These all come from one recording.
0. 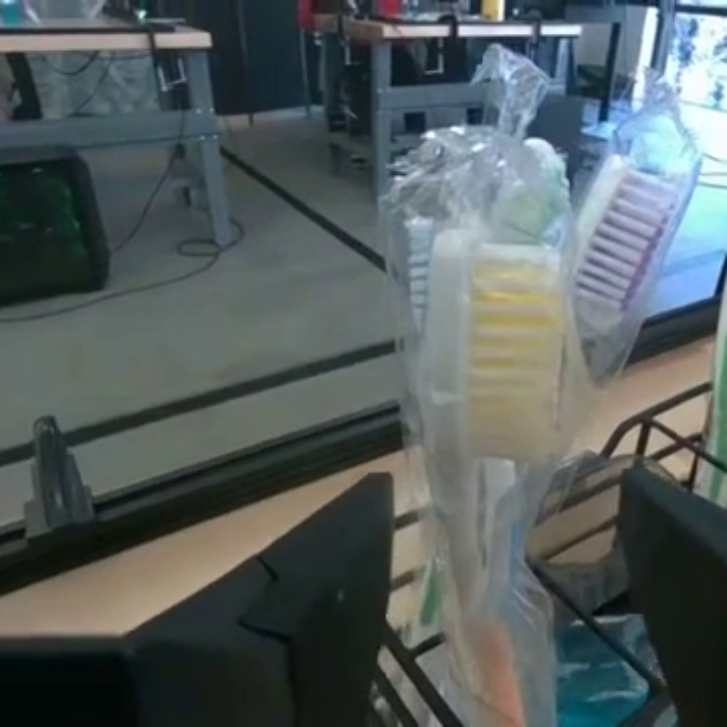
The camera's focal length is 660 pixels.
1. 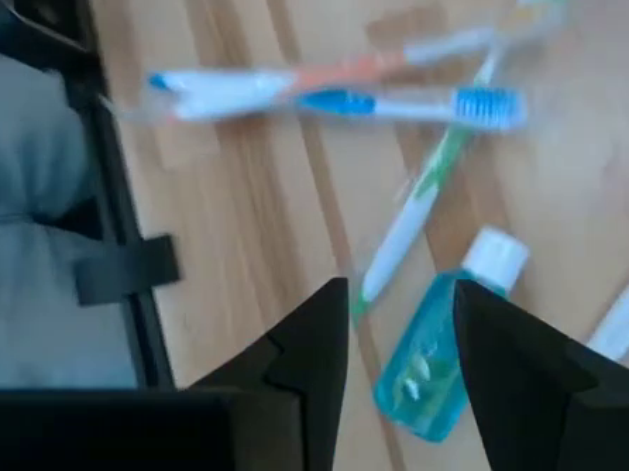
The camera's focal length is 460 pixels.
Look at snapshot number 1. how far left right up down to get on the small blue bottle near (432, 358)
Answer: 0.8 in right and 2.6 in down to line up with the small blue bottle near (432, 358).
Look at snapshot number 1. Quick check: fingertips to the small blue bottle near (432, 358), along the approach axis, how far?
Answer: Around 2.5 in forward.
